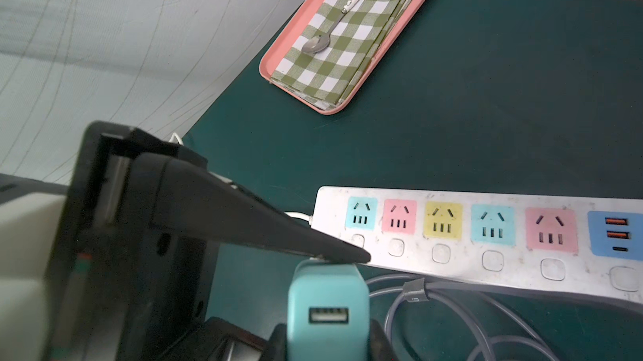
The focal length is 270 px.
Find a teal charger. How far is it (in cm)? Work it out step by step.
Location: (328, 296)
Endpoints: (287, 340), (368, 341)
Size in the image = √((368 - 287)² + (341 - 340)²) = 81 px
Real size ≈ 2.4 cm
Depth = focal length × real size / size in the image = 270 × 2.4 / 81 = 8.0 cm
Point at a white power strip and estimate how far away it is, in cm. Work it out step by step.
Location: (572, 245)
Endpoints: (496, 285), (510, 194)
Size in the image = √((510 - 496)² + (285 - 194)²) = 92 px
Real size ≈ 8.0 cm
Depth = focal length × real size / size in the image = 270 × 8.0 / 92 = 23.5 cm
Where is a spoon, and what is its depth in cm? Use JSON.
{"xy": [317, 42], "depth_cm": 45.8}
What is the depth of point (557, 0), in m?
0.330
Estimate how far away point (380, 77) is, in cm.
39.7
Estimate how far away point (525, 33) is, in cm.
33.2
